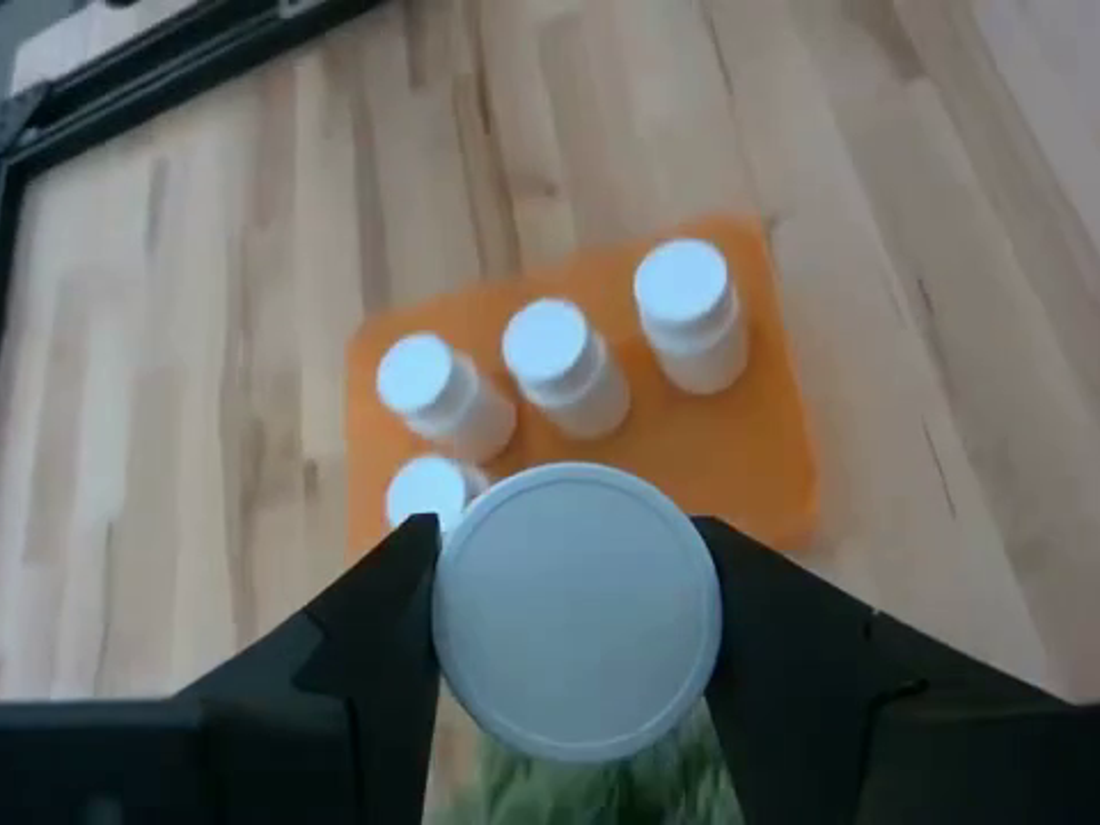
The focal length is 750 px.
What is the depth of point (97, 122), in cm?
59.1
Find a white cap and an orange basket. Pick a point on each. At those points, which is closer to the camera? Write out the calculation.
White cap: pixel (578, 615), depth ~ 9.0 cm
Orange basket: pixel (716, 448), depth ~ 33.6 cm
Depths: 9.0 < 33.6
Closer to the camera: white cap
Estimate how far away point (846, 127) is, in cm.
36.2
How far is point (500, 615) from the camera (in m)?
0.091
